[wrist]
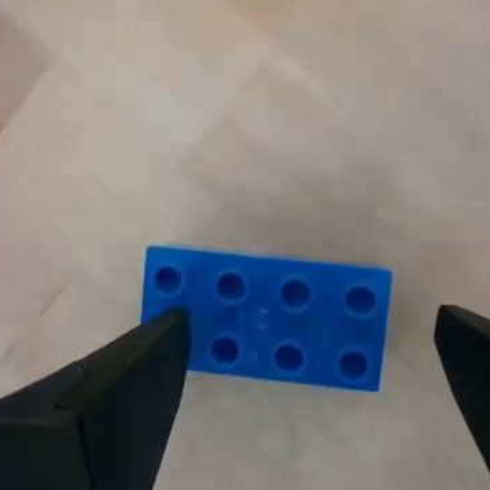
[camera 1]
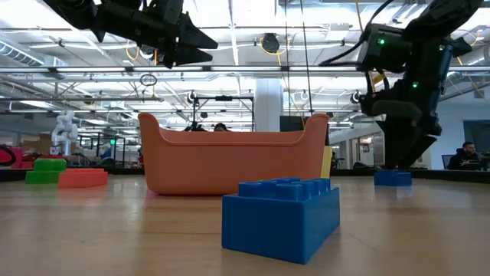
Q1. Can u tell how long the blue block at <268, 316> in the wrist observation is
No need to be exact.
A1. 0.06 m

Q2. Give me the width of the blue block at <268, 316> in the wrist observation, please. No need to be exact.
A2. 0.03 m

